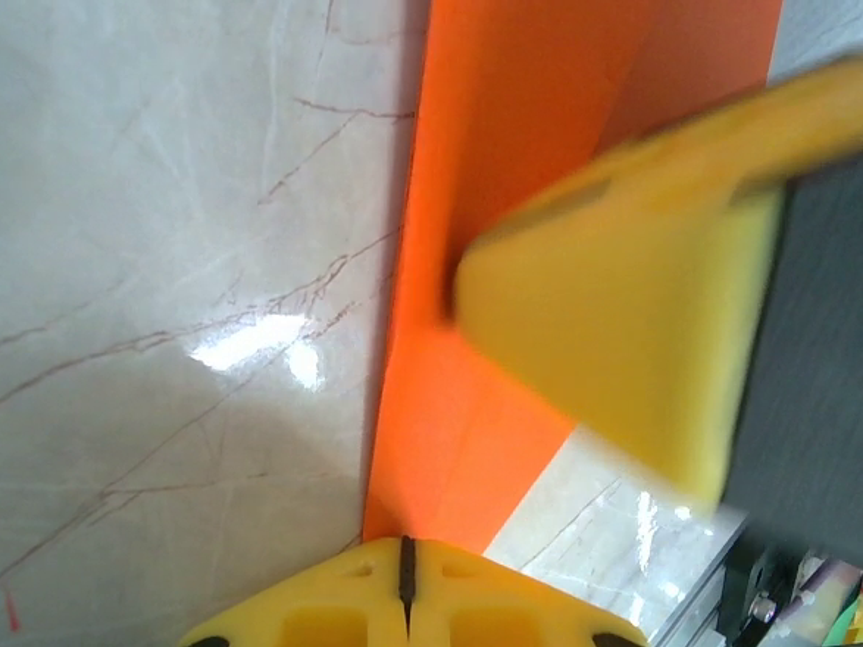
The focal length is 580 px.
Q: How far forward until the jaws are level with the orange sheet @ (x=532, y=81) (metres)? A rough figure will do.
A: ~0.02 m
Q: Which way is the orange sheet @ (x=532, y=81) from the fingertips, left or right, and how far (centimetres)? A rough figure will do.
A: right 2 cm
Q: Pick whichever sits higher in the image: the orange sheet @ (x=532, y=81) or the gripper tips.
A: the orange sheet @ (x=532, y=81)
